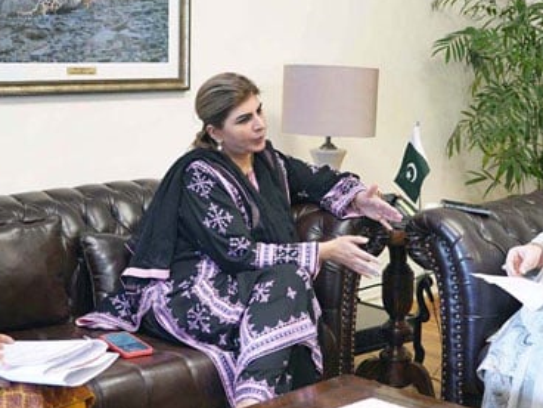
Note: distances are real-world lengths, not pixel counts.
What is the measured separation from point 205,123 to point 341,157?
4.19 feet

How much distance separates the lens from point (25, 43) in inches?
141

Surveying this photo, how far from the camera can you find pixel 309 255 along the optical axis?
2995 millimetres

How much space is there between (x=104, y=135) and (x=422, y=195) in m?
2.09

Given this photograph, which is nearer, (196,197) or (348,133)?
(196,197)

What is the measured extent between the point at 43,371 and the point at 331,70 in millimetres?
2159

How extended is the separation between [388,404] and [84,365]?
2.26 ft

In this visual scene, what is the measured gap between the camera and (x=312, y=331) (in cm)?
294

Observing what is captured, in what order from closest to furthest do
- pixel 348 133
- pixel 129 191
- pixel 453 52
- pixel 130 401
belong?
pixel 130 401 → pixel 129 191 → pixel 348 133 → pixel 453 52

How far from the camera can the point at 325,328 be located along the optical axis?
3.20m

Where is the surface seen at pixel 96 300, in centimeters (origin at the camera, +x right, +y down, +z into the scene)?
(-53, 29, 311)

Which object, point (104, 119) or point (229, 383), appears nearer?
point (229, 383)

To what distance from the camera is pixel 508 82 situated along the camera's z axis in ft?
18.1

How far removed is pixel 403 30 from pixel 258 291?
2.59m

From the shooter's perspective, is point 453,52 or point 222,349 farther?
point 453,52

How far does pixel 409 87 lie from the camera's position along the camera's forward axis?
5.23 meters

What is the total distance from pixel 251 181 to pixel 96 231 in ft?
1.70

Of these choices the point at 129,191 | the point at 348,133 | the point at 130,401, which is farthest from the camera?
the point at 348,133

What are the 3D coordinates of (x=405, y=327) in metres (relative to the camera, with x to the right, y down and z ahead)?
(0.46, 0.42, 3.54)

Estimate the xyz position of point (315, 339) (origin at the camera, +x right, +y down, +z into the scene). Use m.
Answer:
(0.13, 0.39, 2.97)

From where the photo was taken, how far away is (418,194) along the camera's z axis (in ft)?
12.3

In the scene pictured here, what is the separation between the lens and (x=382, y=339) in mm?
4311

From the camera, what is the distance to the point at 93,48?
3.78m
